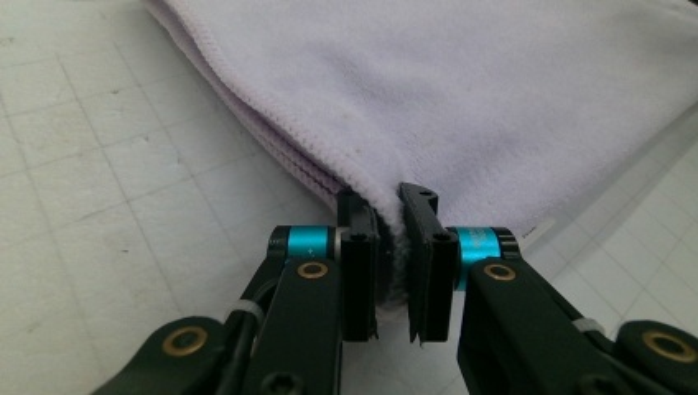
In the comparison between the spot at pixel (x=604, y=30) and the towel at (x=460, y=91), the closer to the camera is the towel at (x=460, y=91).
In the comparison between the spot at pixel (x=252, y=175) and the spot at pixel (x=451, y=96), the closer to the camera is the spot at pixel (x=252, y=175).
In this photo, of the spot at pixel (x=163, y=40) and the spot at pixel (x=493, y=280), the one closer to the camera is the spot at pixel (x=493, y=280).
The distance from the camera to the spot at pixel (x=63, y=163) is 11.0 cm.
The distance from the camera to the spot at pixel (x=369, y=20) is 17.5 cm.
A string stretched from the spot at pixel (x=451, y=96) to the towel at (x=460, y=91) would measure 0.7 cm.
